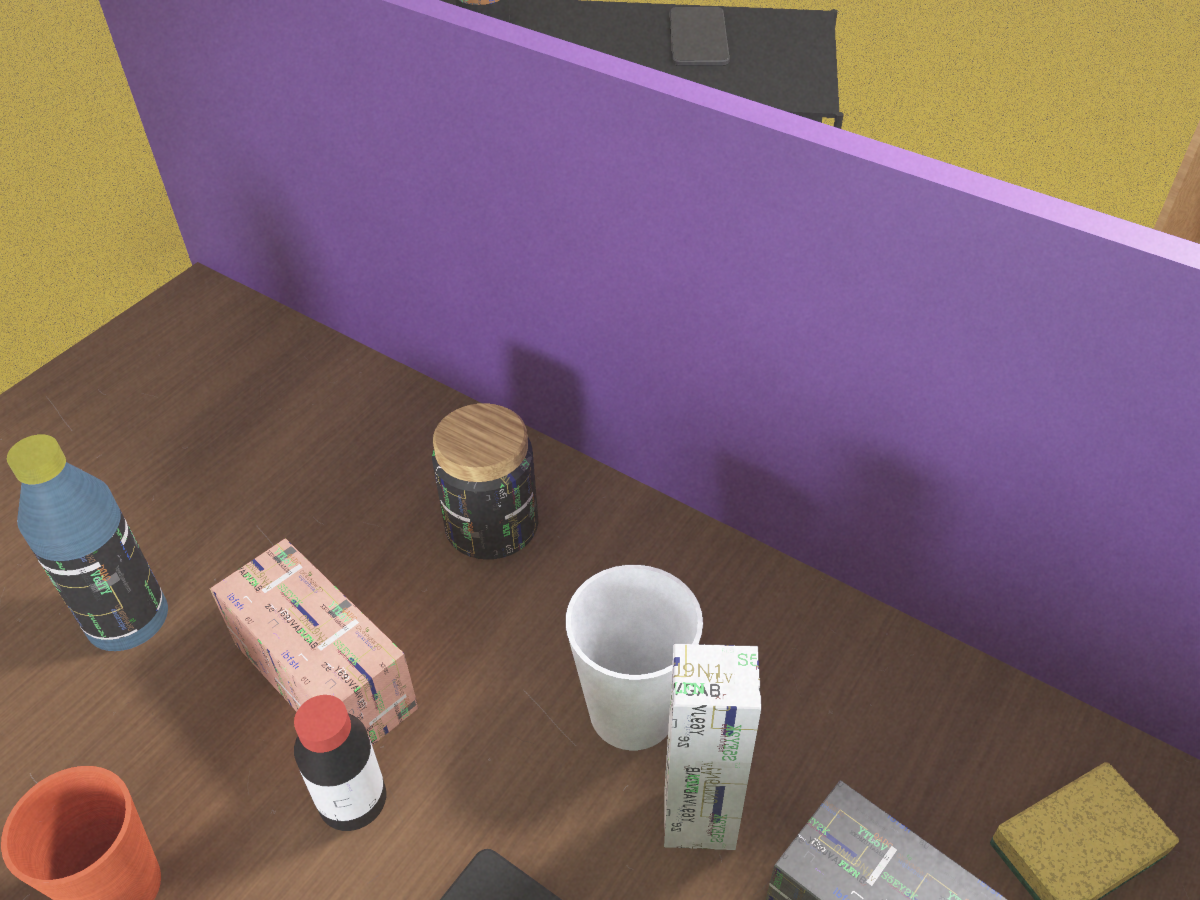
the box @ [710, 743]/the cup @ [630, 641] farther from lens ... The cup
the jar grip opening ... 2.7 inches
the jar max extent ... 4.6 inches
